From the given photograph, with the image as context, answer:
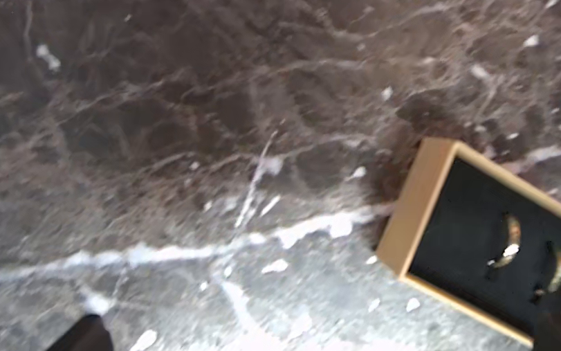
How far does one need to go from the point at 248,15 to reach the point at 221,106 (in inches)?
1.31

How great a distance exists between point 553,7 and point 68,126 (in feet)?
0.660

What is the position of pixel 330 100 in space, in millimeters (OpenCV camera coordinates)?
(19, -28, 178)

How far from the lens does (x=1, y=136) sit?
0.529 ft

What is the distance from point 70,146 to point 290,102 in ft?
0.251

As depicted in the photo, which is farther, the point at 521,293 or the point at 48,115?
the point at 521,293

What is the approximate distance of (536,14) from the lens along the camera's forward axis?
18.8 centimetres

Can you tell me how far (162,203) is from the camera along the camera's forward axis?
17.3cm

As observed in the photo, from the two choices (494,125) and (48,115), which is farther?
(494,125)

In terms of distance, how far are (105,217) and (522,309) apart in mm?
157

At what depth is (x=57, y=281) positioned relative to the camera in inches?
6.73

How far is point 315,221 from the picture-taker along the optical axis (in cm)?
18.3

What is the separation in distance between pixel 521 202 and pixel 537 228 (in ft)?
0.039

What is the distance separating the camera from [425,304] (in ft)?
0.644

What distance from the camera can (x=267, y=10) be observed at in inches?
6.65

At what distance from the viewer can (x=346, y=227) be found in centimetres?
18.6

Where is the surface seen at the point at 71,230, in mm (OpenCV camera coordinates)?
(-69, 15, 169)

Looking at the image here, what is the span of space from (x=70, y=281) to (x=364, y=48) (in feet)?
0.422

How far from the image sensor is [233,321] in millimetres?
183

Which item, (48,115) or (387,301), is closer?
(48,115)

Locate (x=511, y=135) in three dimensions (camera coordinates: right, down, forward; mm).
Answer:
(99, -16, 194)
